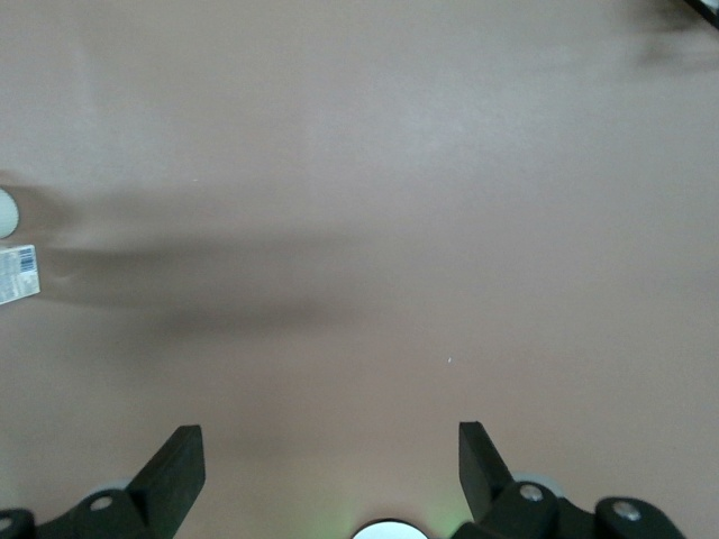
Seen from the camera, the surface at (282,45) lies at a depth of 549 millimeters.
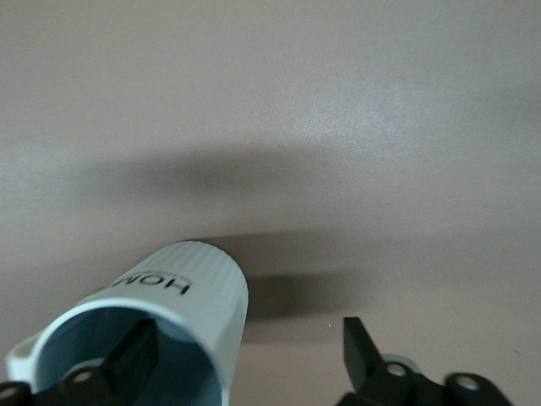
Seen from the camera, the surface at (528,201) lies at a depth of 198 millimeters.
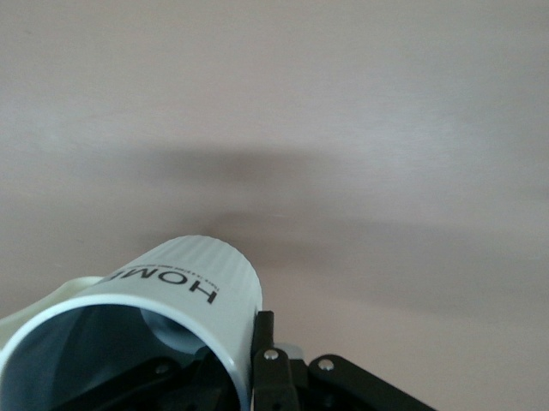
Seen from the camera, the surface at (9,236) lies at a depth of 350 millimeters.
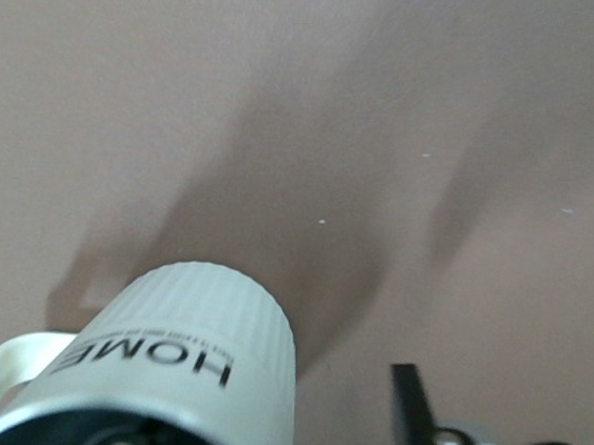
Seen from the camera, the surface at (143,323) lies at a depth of 159 millimeters.
